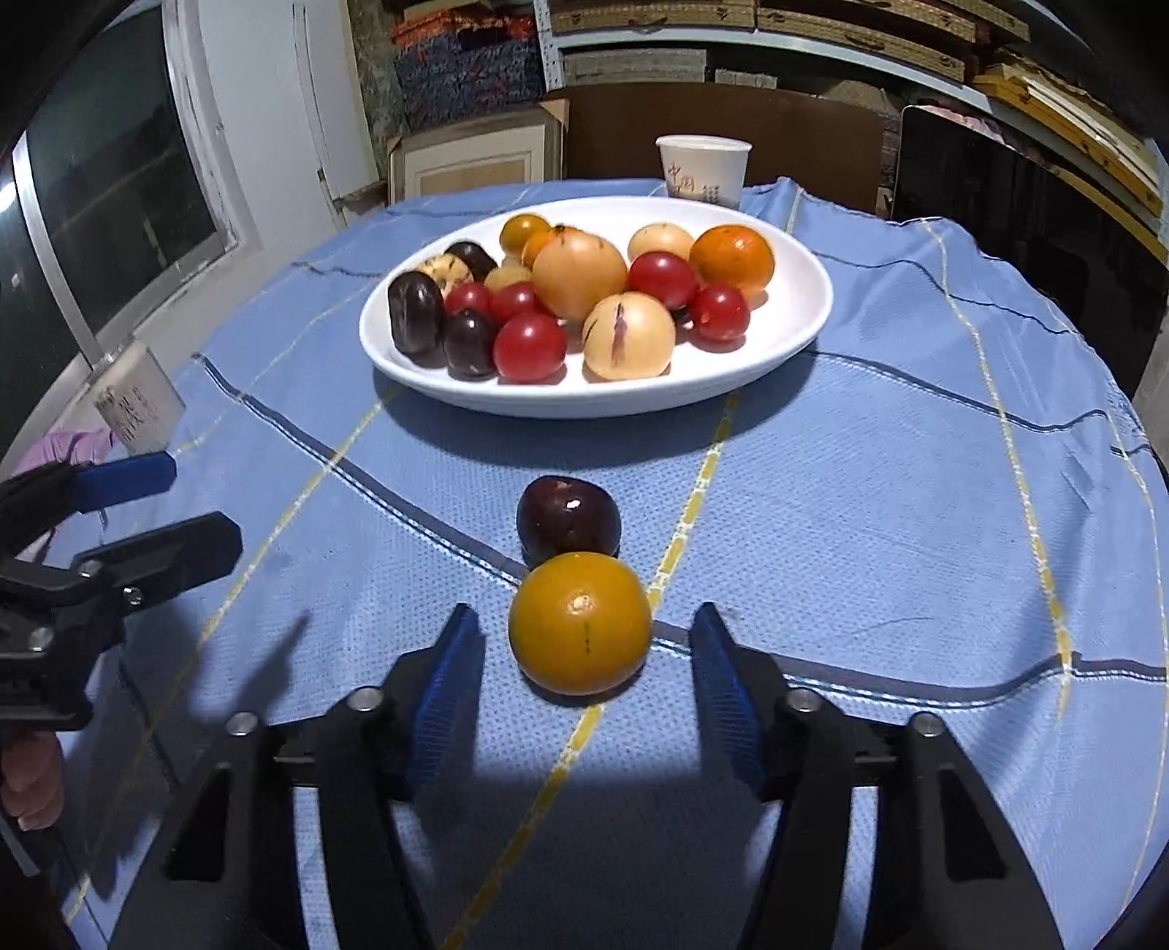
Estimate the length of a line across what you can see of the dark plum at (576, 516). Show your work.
Real size ≈ 3.1 cm
Endpoints: (515, 526), (618, 510)
Apparent size = √((618 − 515)² + (526 − 510)²) = 104 px
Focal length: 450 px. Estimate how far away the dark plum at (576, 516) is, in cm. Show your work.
Depth = focal length × real size / apparent size = 450 × 3.1 / 104 = 13.4 cm
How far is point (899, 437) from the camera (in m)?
0.167
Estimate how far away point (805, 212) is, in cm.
33.9
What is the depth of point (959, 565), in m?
0.126
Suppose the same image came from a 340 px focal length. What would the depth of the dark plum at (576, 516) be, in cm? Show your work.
Depth = focal length × real size / apparent size = 340 × 3.1 / 104 = 10.1 cm
